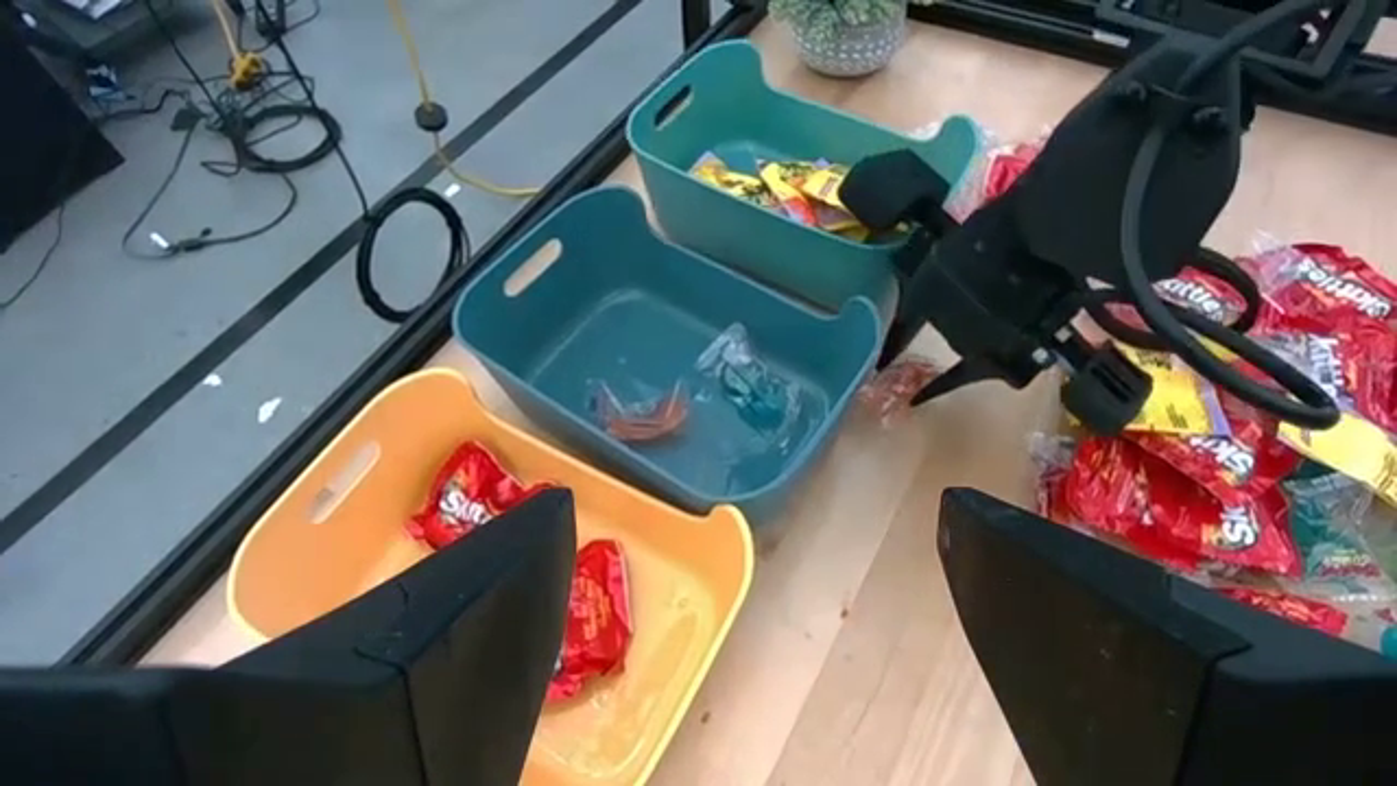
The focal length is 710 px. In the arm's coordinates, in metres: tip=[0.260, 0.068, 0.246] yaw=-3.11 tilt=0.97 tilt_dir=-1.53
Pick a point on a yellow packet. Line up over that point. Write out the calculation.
Yellow packet: at (1356, 448)
Where the gripper would land: (742, 770)
Offset right in the picture ≈ 0.323 m
Offset up in the picture ≈ 0.140 m
Picture right, in the arm's axes = (cos(yaw), sin(yaw)) = (cos(-3.11), sin(-3.11)) = (-1.000, -0.032)
Picture up, in the arm's axes = (-sin(yaw), cos(yaw)) = (0.032, -1.000)
Move = offset right × picture right + offset up × picture up = 0.323 × (-1.000, -0.032) + 0.140 × (0.032, -1.000) = (-0.319, -0.150) m
New position = tip + move = (0.260, 0.068) + (-0.319, -0.150) = (-0.059, -0.082) m
Length of the move = √((-0.319)² + (-0.150)²) = 0.353 m
Already lined up (within 0.02 m)? 0.353 ≥ 0.02, so no
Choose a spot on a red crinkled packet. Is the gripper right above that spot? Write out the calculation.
Red crinkled packet: at (599, 629)
Where the gripper would land: (742, 770)
Offset right in the picture ≈ -0.068 m
Offset up in the picture ≈ 0.059 m
Picture right, in the arm's axes = (cos(yaw), sin(yaw)) = (cos(-3.11), sin(-3.11)) = (-1.000, -0.032)
Picture up, in the arm's axes = (-sin(yaw), cos(yaw)) = (0.032, -1.000)
Move = offset right × picture right + offset up × picture up = -0.068 × (-1.000, -0.032) + 0.059 × (0.032, -1.000) = (0.070, -0.057) m
New position = tip + move = (0.260, 0.068) + (0.070, -0.057) = (0.330, 0.011) m
Length of the move = √(0.070² + (-0.057)²) = 0.090 m
Lined up (within 0.02 m)? 0.090 ≥ 0.02, so no
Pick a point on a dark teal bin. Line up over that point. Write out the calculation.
Dark teal bin: at (623, 308)
Where the gripper would land: (742, 770)
Offset right in the picture ≈ -0.069 m
Offset up in the picture ≈ 0.270 m
Picture right, in the arm's axes = (cos(yaw), sin(yaw)) = (cos(-3.11), sin(-3.11)) = (-1.000, -0.032)
Picture up, in the arm's axes = (-sin(yaw), cos(yaw)) = (0.032, -1.000)
Move = offset right × picture right + offset up × picture up = -0.069 × (-1.000, -0.032) + 0.270 × (0.032, -1.000) = (0.078, -0.268) m
New position = tip + move = (0.260, 0.068) + (0.078, -0.268) = (0.338, -0.200) m
Length of the move = √(0.078² + (-0.268)²) = 0.279 m
Already lined up (within 0.02 m)? 0.279 ≥ 0.02, so no
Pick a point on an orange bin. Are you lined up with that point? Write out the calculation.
Orange bin: at (328, 544)
Where the gripper would land: (742, 770)
Offset right in the picture ≈ -0.200 m
Offset up in the picture ≈ 0.094 m
Picture right, in the arm's axes = (cos(yaw), sin(yaw)) = (cos(-3.11), sin(-3.11)) = (-1.000, -0.032)
Picture up, in the arm's axes = (-sin(yaw), cos(yaw)) = (0.032, -1.000)
Move = offset right × picture right + offset up × picture up = -0.200 × (-1.000, -0.032) + 0.094 × (0.032, -1.000) = (0.203, -0.088) m
New position = tip + move = (0.260, 0.068) + (0.203, -0.088) = (0.463, -0.020) m
Length of the move = √(0.203² + (-0.088)²) = 0.221 m
Lined up (within 0.02 m)? 0.221 ≥ 0.02, so no
